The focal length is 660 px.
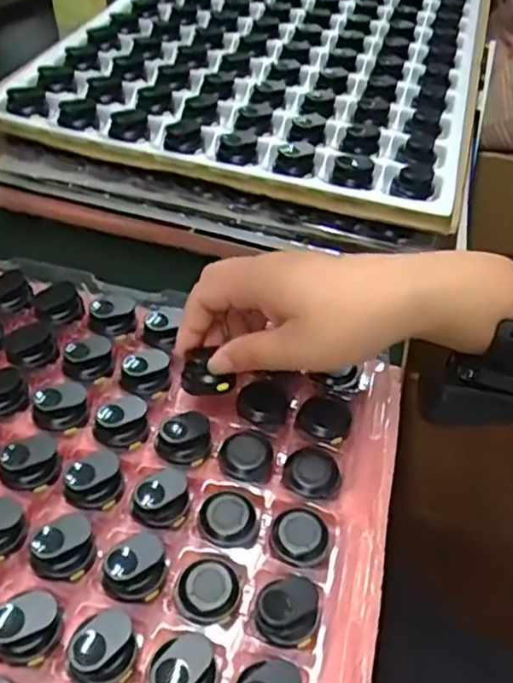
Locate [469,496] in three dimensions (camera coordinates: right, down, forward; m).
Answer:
(0.215, 0.157, 0.676)

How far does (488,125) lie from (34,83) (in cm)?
87.2

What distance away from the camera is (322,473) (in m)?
0.353

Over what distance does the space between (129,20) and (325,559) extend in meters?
0.520

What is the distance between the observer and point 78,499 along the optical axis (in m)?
0.335

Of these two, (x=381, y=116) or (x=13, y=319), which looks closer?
(x=13, y=319)

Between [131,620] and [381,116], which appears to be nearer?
[131,620]

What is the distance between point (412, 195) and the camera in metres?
0.436

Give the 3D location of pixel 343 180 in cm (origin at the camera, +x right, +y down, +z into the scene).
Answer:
(6.0, -11.1, 44.7)

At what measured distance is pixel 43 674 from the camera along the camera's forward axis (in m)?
0.281

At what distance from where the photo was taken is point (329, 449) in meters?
0.366

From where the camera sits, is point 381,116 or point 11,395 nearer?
point 11,395

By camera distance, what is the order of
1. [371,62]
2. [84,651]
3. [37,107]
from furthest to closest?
[371,62], [37,107], [84,651]

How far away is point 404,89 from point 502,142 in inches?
28.34

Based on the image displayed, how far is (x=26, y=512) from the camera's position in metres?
0.331

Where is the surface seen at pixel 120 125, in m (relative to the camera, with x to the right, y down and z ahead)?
(-0.098, -0.155, 0.465)

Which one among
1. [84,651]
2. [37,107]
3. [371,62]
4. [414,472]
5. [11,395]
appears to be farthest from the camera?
[414,472]

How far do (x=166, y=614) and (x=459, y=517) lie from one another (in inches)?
18.14

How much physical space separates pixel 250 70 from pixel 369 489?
38.7 cm

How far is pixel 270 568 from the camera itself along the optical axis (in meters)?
0.318

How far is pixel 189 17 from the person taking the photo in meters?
0.620

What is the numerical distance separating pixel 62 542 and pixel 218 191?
0.872 feet

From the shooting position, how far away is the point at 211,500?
33.8cm
